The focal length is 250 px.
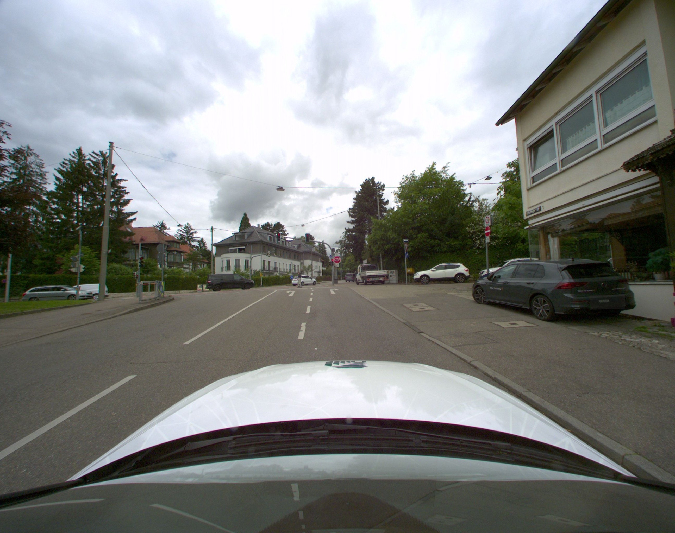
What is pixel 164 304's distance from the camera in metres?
13.2

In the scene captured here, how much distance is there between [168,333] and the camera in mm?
6261

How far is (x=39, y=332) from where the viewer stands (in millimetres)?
7133

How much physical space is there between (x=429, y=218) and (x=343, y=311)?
17.6 m

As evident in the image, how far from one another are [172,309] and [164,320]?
11.2ft

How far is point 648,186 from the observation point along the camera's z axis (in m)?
5.71

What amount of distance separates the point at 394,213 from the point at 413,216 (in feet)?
6.66

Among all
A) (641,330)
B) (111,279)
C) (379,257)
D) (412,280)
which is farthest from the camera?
(111,279)

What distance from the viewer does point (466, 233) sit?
834 inches

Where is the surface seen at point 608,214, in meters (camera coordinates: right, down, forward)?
(7.20, -1.35, 6.84)

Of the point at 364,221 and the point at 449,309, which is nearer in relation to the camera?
the point at 449,309

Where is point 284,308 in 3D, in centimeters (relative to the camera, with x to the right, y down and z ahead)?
(-212, 159, 934)

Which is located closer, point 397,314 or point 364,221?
point 397,314

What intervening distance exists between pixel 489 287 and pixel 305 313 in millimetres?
6064

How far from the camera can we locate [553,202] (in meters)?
8.31

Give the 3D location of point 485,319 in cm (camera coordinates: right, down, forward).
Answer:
(368, 139, 650)

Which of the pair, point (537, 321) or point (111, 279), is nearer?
point (537, 321)

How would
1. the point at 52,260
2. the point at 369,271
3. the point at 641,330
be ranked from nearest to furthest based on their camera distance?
the point at 641,330
the point at 369,271
the point at 52,260

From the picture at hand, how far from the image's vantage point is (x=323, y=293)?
15.5 metres

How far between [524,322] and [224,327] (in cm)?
753

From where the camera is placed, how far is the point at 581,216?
25.1 ft

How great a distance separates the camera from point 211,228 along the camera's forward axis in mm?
39389

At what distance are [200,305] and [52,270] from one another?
4300cm
